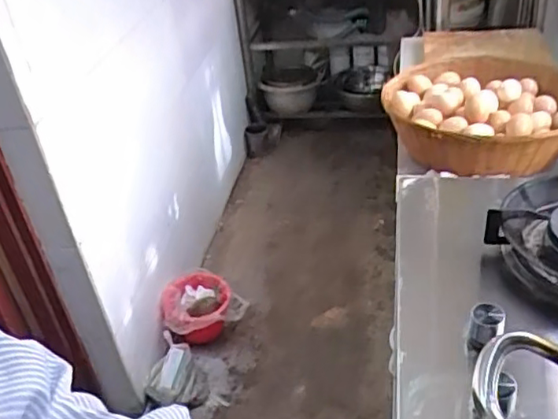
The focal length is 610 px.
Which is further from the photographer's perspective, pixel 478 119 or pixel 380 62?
pixel 380 62

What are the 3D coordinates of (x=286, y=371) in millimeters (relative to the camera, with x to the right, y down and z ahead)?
(23, 469, 1759)

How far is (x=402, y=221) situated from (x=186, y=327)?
3.160ft

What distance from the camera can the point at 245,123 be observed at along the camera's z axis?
250.8 cm

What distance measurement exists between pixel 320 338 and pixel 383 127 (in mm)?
913

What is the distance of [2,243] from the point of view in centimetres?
131.9

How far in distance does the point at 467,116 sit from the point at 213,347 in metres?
1.022

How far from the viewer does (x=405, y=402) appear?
23.38 inches

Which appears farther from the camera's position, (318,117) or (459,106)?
(318,117)

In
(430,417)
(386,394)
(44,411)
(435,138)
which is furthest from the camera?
(386,394)

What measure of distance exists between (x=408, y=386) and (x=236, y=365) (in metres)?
1.174

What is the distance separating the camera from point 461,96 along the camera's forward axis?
1.035 meters

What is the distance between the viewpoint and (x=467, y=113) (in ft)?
3.425

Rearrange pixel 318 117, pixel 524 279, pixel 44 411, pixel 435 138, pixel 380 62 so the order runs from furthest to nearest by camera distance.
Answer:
1. pixel 318 117
2. pixel 380 62
3. pixel 435 138
4. pixel 524 279
5. pixel 44 411

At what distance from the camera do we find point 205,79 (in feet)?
7.602

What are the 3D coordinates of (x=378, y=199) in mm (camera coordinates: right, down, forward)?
(362, -36, 2186)

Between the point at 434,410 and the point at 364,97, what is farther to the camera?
the point at 364,97

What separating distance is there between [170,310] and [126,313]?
5.75 inches

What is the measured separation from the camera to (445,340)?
88.4cm

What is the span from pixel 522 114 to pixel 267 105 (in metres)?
1.622

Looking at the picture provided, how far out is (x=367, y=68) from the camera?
7.526ft

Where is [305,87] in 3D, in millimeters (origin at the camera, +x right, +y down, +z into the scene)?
(106, -481, 2396)

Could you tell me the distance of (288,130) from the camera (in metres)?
2.513
